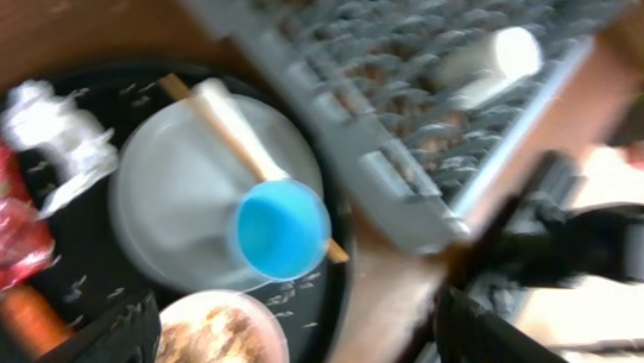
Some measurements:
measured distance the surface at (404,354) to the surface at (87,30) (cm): 45.8
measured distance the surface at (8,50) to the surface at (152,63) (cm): 12.3
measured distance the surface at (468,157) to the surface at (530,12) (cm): 27.0
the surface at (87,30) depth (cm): 35.4
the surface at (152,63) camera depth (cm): 35.4
